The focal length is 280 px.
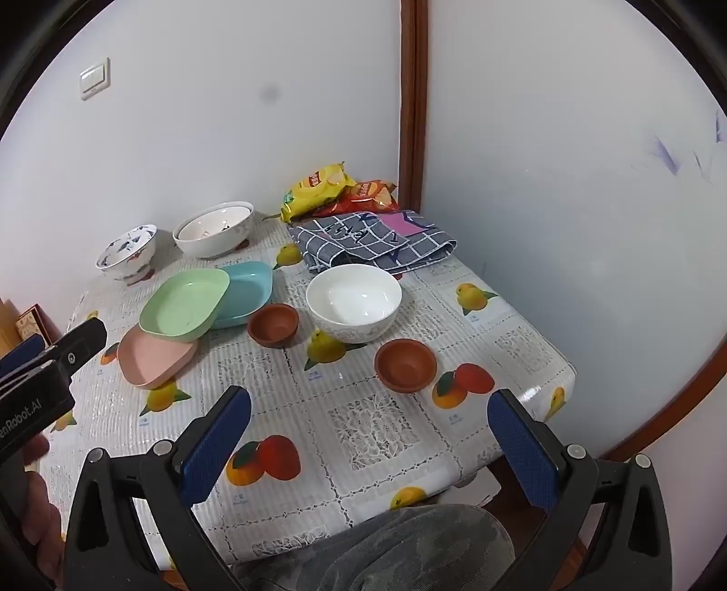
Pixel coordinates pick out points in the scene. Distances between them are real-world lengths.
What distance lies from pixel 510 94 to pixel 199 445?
2.082ft

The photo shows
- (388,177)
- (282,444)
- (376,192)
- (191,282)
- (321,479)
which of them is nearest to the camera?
(321,479)

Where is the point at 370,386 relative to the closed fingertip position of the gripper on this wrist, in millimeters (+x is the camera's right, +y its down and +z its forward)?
(0, 52, 190)

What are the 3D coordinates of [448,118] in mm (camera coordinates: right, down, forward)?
(193, -466, 548)

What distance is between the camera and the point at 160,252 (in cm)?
55.8

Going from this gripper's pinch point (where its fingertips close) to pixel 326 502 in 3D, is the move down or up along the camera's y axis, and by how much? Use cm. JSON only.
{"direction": "down", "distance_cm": 14.6}

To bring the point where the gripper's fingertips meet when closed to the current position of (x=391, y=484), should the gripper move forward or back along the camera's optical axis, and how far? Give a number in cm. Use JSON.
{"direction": "forward", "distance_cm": 10.4}

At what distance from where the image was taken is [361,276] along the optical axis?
397 millimetres

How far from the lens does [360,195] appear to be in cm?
60.1

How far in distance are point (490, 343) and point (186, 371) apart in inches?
16.75

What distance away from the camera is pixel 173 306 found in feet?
1.187

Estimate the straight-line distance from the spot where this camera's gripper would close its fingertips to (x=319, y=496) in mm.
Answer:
176

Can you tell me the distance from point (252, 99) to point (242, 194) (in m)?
0.248

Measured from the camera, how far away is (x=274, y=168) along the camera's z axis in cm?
60.8

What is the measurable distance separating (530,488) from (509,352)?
0.319 meters

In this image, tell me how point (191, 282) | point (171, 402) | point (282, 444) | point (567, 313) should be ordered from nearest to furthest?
1. point (282, 444)
2. point (171, 402)
3. point (191, 282)
4. point (567, 313)

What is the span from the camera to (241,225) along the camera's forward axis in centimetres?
49.7

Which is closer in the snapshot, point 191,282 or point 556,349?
point 556,349

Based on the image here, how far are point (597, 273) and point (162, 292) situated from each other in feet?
2.352

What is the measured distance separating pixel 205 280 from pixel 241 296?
6.8 cm

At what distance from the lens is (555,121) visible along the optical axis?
31.6 centimetres

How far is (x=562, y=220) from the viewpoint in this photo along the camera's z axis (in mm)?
392

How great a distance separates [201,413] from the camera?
277 mm

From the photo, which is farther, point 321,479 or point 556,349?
point 556,349

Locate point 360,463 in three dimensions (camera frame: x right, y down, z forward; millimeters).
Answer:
(-9, 153, 250)

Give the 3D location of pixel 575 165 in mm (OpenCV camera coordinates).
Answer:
(340, -238, 322)

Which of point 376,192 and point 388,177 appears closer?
point 376,192
